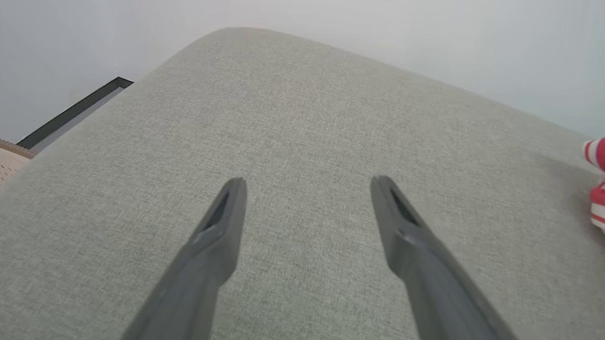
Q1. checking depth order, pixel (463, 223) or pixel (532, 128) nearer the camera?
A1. Pixel (463, 223).

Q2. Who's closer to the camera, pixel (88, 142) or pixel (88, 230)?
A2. Pixel (88, 230).

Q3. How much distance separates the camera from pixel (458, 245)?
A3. Approx. 226 millimeters.

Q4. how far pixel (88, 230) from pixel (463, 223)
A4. Approx. 260 millimeters.

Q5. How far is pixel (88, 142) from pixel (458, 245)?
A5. Approx. 297 millimeters.

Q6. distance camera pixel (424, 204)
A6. Approx. 247 millimeters.

